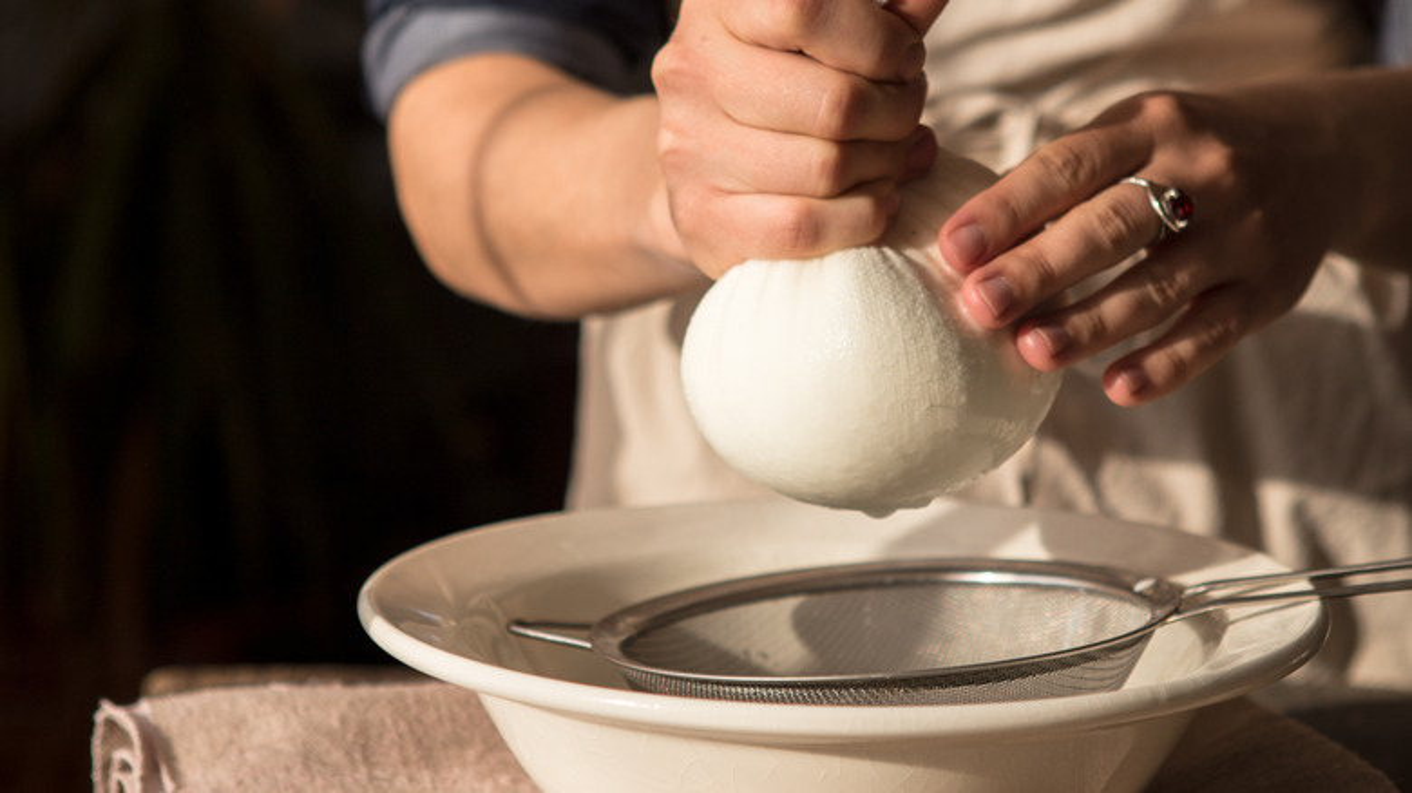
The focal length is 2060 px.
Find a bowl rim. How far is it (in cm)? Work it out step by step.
Location: (849, 717)
Opposite edges: (372, 638), (1298, 667)
Size in the image = √((1298 - 372)² + (667 - 638)²) = 926 px
Actual size ≈ 28.5 cm
Distance from the camera = focal length × actual size / size in the image = 2060 × 28.5 / 926 = 63.4 cm
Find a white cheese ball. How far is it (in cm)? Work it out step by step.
Location: (862, 368)
Opposite edges: (685, 390), (1054, 375)
Size in the image = √((1054 - 685)² + (390 - 375)²) = 369 px
Actual size ≈ 12.7 cm
Distance from the camera = focal length × actual size / size in the image = 2060 × 12.7 / 369 = 70.9 cm
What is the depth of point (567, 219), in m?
1.013
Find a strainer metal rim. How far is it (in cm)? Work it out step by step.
Location: (886, 574)
Opposite edges: (592, 629), (1179, 596)
Size in the image = √((1179 - 592)² + (629 - 596)²) = 588 px
Actual size ≈ 23.0 cm
Distance from the camera = focal length × actual size / size in the image = 2060 × 23.0 / 588 = 80.6 cm
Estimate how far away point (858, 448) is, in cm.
70.5
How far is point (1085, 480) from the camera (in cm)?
106.1
